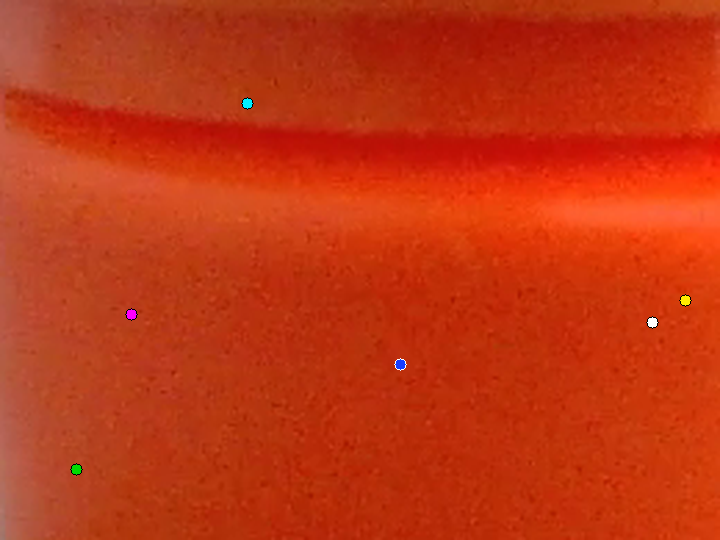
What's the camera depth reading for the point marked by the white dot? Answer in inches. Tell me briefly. It's roughly 1.7 in from the lens.
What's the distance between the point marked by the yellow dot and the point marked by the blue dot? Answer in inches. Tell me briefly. approx 0.5 in
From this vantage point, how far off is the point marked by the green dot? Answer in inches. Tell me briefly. About 2.1 in from the camera.
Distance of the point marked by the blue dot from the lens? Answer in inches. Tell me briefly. Estimated at 1.8 in.
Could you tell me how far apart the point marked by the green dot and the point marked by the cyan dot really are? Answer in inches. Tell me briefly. They're about 0.8 in apart.
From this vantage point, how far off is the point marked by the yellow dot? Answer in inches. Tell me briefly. About 1.7 in.
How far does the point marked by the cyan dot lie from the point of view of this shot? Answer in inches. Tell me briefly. Depth: 1.9 in.
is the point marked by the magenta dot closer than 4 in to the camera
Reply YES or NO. YES
